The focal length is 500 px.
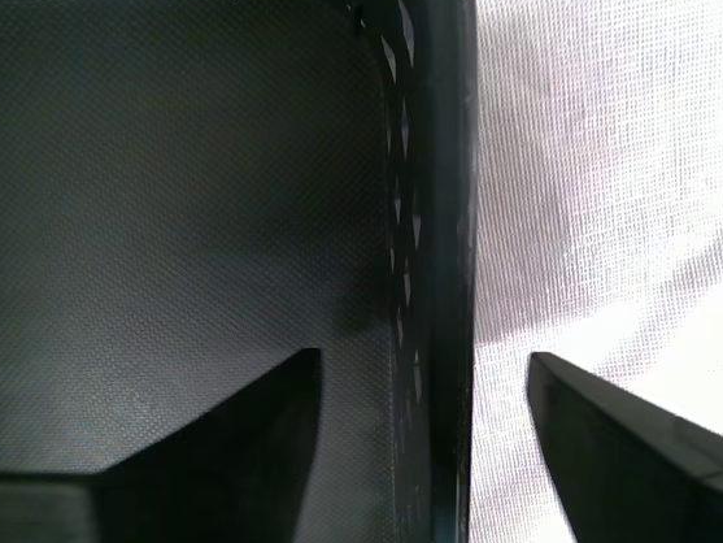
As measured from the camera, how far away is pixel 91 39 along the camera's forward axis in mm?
103

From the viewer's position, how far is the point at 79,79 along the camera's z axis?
0.346 ft

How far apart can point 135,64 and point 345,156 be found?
46mm

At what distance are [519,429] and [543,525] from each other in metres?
0.031

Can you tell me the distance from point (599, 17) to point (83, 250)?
12.1 centimetres

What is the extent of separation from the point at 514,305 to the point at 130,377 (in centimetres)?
9.4

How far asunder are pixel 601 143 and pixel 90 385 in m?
0.131

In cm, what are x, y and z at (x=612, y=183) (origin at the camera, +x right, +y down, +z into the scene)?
(5.6, -1.9, 11.0)

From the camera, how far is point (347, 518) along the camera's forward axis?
0.133m

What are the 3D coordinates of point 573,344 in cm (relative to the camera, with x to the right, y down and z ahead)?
(5.1, 1.8, 12.0)

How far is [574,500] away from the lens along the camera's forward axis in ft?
0.272

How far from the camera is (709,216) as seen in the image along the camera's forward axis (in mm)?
111

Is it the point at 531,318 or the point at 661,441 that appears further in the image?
the point at 531,318

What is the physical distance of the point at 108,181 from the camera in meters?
0.111

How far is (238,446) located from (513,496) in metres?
0.096

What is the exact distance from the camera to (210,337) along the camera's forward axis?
120mm

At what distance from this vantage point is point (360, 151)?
0.108 metres

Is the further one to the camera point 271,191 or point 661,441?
point 271,191

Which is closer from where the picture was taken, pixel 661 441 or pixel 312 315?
pixel 661 441

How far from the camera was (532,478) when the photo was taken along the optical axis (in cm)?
13.0

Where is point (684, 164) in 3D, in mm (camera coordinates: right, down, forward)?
(72, -24, 109)
